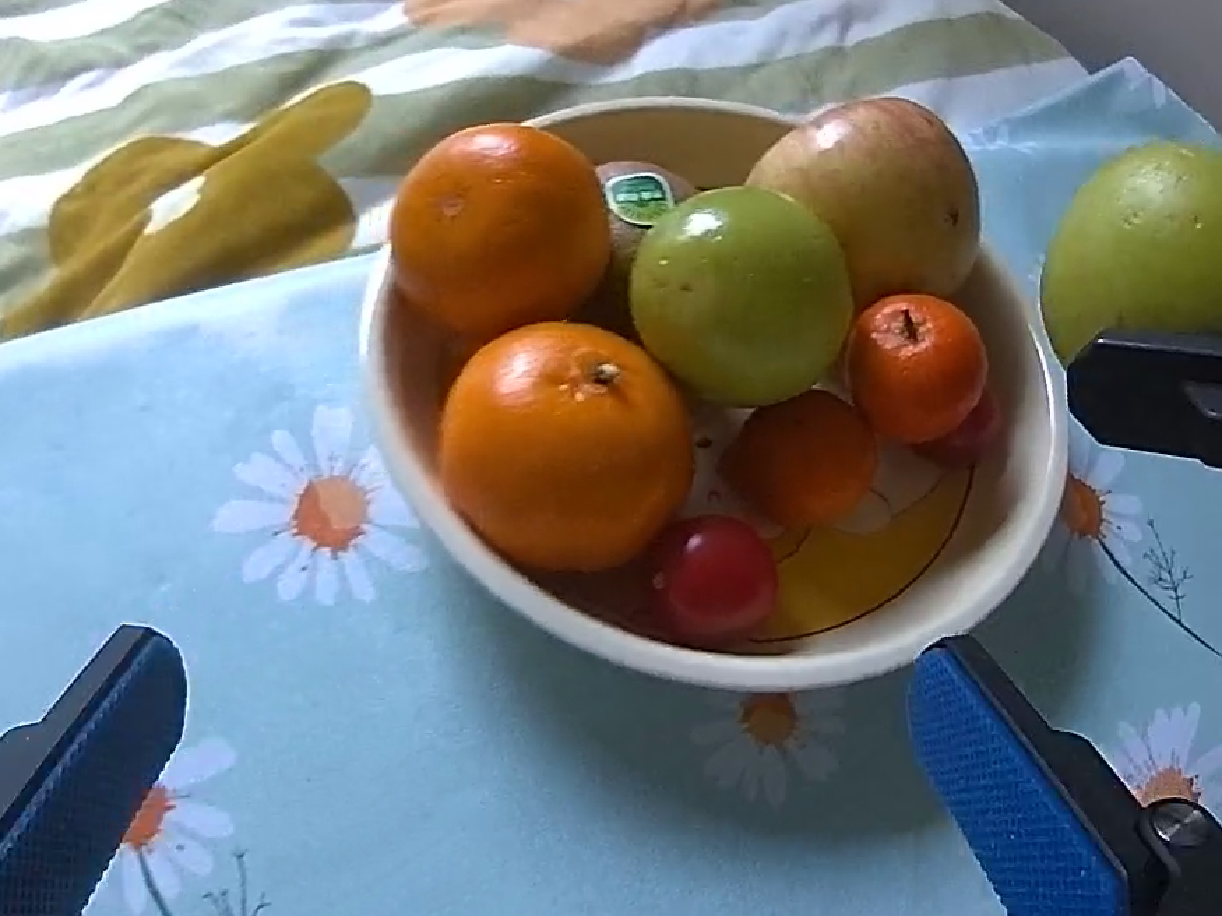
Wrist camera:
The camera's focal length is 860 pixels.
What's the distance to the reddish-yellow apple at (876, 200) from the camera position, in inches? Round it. 8 in.
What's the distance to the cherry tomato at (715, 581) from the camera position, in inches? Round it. 7 in.
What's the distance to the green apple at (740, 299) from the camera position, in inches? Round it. 7 in.
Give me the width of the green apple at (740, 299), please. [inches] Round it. Somewhere near 2 in.
